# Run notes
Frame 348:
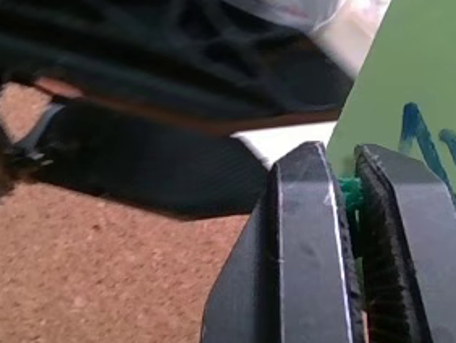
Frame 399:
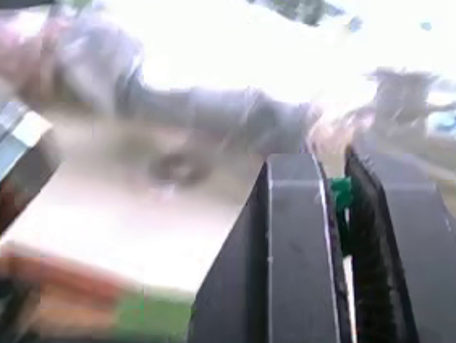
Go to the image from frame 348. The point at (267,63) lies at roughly 12.0cm from the camera.
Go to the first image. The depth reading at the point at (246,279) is 6.9cm.
